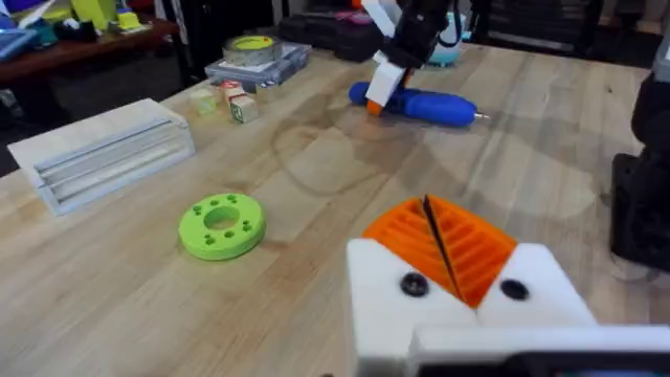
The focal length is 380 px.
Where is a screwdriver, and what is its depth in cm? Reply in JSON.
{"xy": [441, 108], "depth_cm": 56.6}
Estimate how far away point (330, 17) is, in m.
0.852
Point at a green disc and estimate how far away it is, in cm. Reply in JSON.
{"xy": [222, 224], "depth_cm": 41.9}
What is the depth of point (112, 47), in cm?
132.2
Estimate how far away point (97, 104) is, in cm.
271.1
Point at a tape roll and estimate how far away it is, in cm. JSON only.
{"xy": [249, 50], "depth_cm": 69.6}
